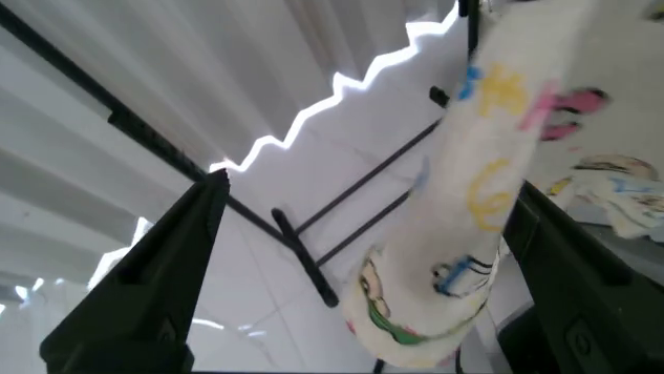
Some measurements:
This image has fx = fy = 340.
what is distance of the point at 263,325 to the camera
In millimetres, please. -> roughly 1016mm
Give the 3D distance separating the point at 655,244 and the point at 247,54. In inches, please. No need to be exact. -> roughly 44in
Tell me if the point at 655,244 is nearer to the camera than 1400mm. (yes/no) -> yes
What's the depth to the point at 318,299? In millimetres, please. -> roughly 1000mm
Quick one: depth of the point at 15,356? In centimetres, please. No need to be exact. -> roughly 121cm
